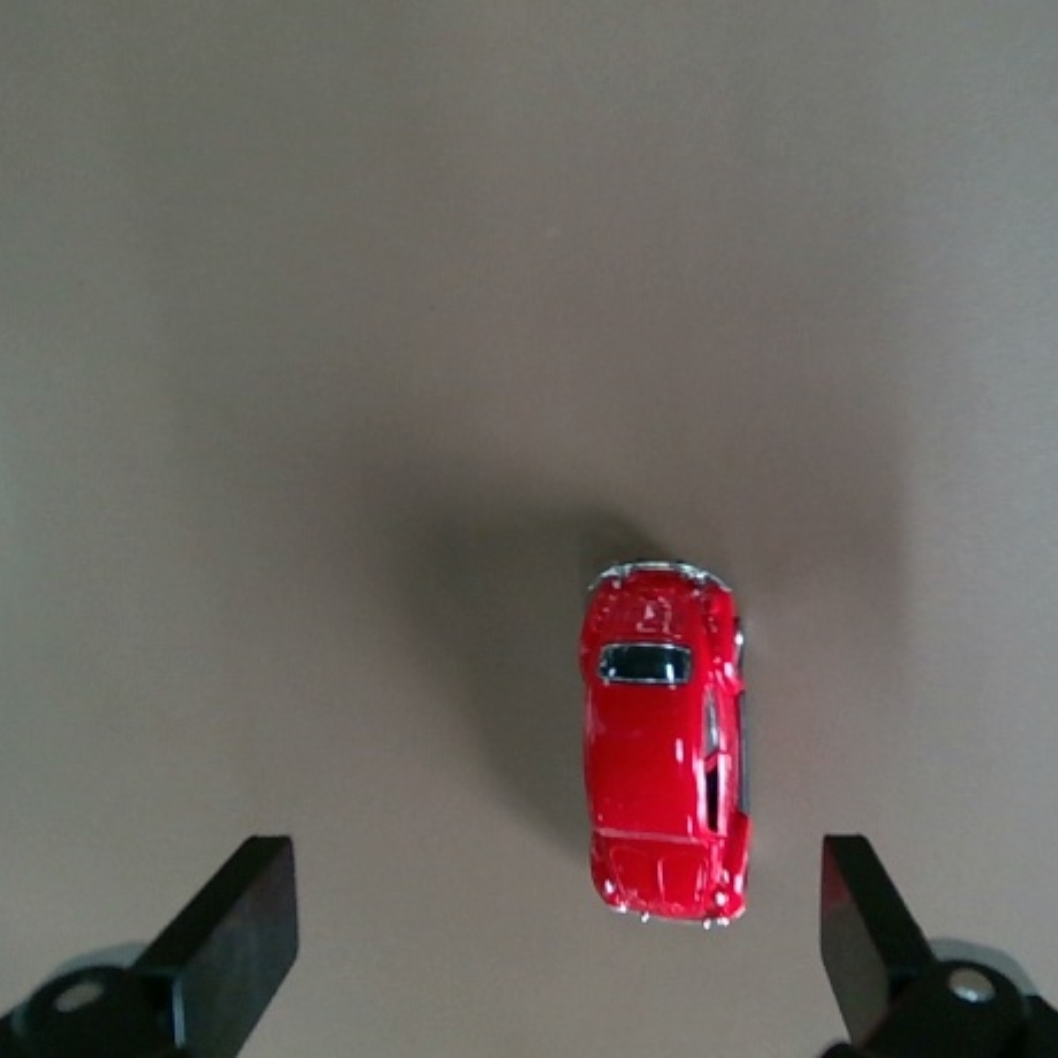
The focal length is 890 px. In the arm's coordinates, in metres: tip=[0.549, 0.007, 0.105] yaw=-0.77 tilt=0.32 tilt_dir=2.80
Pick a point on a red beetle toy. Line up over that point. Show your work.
Red beetle toy: pixel (663, 741)
Going straight down, the gripper lands at: (654, 699)
Gap right in the image ≈ 0.003 m
Gap up in the image ≈ -0.011 m
Image right, in the arm's axes = (cos(yaw), sin(yaw)) = (cos(-0.77), sin(-0.77)) = (0.718, -0.696)
Image up, in the arm's axes = (-sin(yaw), cos(yaw)) = (0.696, 0.718)
Move = gap right · image right + gap up · image up = 0.003 · (0.718, -0.696) + (-0.011) · (0.696, 0.718) = (-0.006, -0.010) m
New position = tip + move = (0.549, 0.007) + (-0.006, -0.010) = (0.543, -0.003) m
Length of the move = √((-0.006)² + (-0.010)²) = 0.012 m
Lined up before moving (within 0.02 m)? 0.012 < 0.02, so yes
